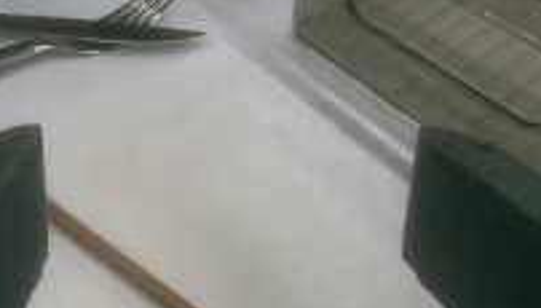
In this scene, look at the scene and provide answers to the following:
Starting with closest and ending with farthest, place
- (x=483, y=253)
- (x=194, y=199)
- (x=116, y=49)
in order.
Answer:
(x=483, y=253)
(x=194, y=199)
(x=116, y=49)

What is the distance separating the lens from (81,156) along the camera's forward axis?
0.740ft

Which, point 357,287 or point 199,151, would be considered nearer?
point 357,287

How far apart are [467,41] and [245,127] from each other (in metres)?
0.108

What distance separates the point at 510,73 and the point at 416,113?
5.0 cm

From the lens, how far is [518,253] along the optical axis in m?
0.082

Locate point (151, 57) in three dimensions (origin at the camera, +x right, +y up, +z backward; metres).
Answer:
(-0.055, 0.045, -0.262)

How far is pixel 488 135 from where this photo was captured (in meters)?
0.216

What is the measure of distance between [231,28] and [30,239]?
20.3cm

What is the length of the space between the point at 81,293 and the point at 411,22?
7.32 inches

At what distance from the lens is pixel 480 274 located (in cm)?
8.9

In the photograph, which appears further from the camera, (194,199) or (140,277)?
(194,199)

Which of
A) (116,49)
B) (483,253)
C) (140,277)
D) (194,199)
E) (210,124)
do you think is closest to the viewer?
(483,253)

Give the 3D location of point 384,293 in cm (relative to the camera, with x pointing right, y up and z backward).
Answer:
(3.5, -4.5, -19.8)

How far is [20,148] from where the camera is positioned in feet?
0.275

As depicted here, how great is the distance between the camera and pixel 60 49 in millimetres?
259

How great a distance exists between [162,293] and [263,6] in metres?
0.155

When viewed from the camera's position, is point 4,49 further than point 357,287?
Yes

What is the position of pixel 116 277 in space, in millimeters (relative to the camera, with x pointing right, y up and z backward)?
(-53, -42, -196)

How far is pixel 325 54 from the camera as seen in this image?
260 mm

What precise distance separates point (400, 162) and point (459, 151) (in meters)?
0.136

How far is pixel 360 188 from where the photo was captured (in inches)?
8.76

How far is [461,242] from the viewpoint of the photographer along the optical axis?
9.3 cm
